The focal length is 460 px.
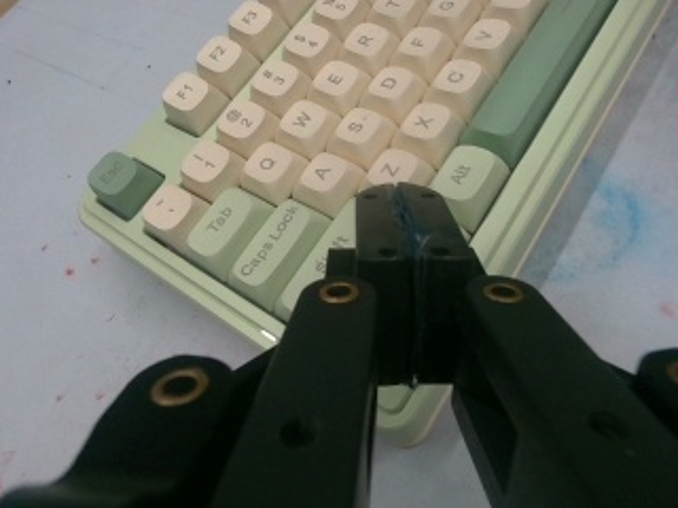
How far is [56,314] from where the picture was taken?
0.191 m

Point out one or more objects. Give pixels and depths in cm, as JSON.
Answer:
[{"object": "keyboard", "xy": [340, 117], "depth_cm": 15.1}]

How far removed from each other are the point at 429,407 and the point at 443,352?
0.115 feet

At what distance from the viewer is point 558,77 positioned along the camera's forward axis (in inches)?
5.24

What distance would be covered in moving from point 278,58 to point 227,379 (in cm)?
13.9

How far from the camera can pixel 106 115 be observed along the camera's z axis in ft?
0.799

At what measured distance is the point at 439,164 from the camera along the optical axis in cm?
13.3

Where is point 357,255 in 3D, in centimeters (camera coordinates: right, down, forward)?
(0.4, 0.0, 8.6)

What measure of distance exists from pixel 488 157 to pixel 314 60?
0.238 ft

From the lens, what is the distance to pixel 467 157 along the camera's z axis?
12.6cm

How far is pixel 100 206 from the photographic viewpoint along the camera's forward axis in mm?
166

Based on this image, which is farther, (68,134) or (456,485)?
(68,134)

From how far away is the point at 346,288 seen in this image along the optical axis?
0.264 feet

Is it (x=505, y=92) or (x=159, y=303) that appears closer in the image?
(x=505, y=92)

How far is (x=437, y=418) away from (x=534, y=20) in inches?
5.08

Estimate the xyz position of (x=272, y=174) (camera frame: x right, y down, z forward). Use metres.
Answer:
(-0.020, -0.025, 0.144)

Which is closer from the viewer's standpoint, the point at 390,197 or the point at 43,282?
the point at 390,197

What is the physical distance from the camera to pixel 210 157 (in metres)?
0.151
